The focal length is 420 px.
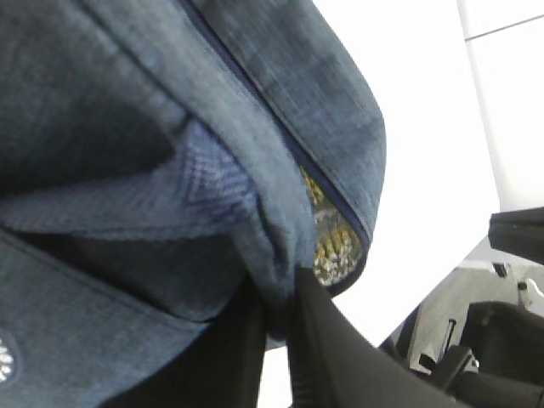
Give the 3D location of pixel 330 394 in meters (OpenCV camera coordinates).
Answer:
(0.008, 0.029, 0.060)

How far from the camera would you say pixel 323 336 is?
0.265 feet

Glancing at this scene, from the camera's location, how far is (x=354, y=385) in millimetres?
64

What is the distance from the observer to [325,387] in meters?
0.06

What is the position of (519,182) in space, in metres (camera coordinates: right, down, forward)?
(0.387, -0.013, 0.658)

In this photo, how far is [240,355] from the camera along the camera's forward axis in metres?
0.07

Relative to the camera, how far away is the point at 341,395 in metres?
0.06

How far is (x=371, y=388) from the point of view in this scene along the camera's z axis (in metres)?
0.06

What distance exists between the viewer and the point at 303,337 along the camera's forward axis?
82 mm

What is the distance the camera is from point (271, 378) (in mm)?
329

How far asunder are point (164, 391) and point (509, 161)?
70.7cm

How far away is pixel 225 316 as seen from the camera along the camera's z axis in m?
0.09

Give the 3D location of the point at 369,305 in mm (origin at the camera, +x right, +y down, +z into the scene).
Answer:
(97, 114, 416)

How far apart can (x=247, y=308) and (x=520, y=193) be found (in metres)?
0.70
